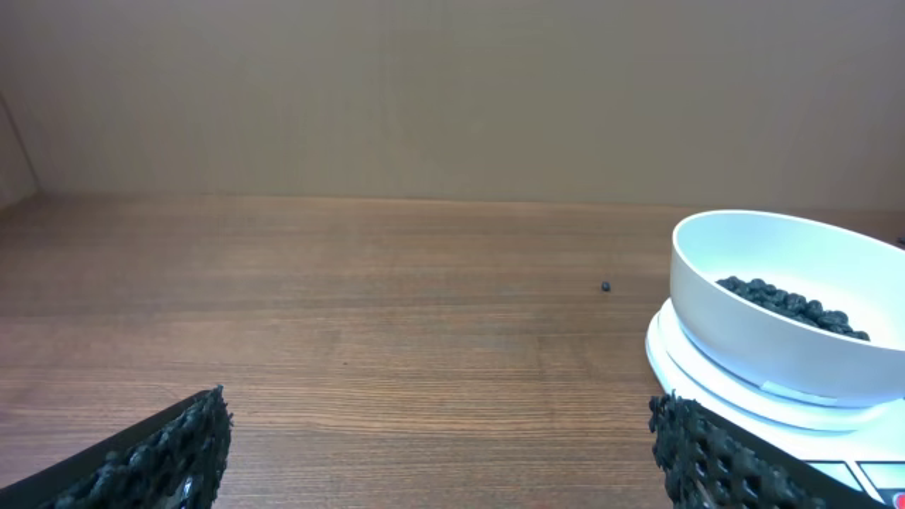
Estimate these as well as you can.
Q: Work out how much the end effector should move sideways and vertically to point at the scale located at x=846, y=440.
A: Right 23.3 cm and down 14.5 cm
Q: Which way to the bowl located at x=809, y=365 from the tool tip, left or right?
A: Right
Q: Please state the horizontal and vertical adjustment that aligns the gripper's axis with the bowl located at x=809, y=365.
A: Right 19.0 cm and down 8.6 cm
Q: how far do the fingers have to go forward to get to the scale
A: 12.4 cm
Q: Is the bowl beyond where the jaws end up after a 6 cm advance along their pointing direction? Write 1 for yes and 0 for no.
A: 1
